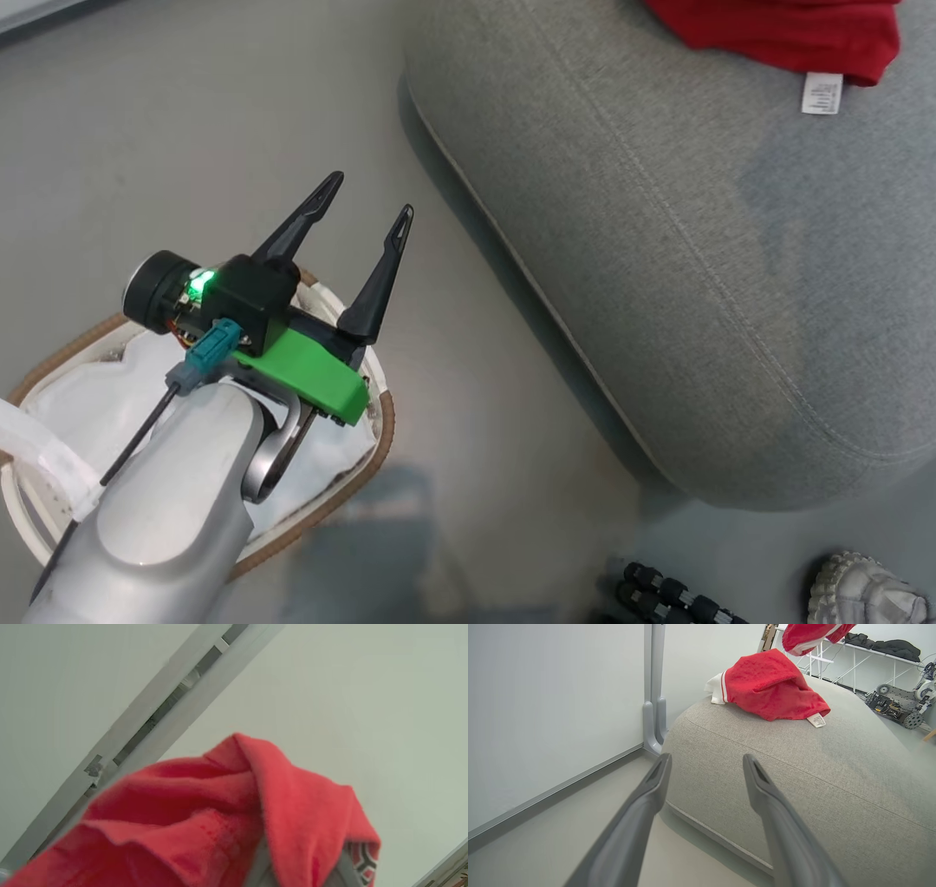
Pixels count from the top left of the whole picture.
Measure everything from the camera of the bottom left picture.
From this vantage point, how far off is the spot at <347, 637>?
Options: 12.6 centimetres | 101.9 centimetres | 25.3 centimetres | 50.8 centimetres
50.8 centimetres
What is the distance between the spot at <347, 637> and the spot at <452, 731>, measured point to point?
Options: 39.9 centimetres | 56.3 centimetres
39.9 centimetres
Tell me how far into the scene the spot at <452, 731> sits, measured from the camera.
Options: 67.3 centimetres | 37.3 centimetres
67.3 centimetres
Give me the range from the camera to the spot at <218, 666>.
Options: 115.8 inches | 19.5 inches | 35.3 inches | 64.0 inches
19.5 inches
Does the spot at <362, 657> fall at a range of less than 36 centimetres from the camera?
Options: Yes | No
No
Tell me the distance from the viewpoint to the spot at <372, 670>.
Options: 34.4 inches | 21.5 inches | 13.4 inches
21.5 inches
